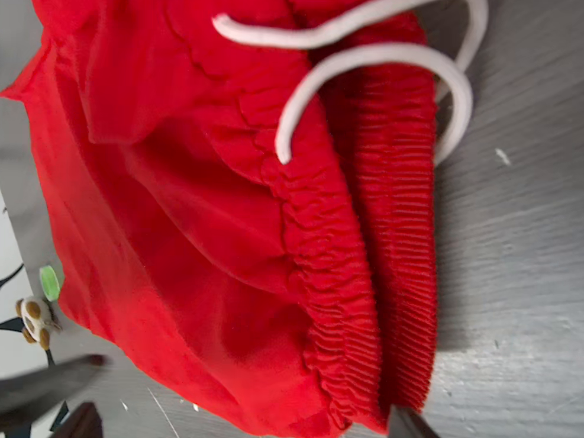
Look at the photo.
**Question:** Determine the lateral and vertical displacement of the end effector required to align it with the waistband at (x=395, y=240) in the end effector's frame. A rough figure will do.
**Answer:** Move 59 millimetres right and 6 millimetres up.

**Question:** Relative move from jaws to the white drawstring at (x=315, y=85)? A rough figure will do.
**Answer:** Estimate: 26 millimetres right, 58 millimetres up and 80 millimetres forward.

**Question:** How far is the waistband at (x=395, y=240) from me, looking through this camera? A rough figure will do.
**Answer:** Maybe 151 millimetres.

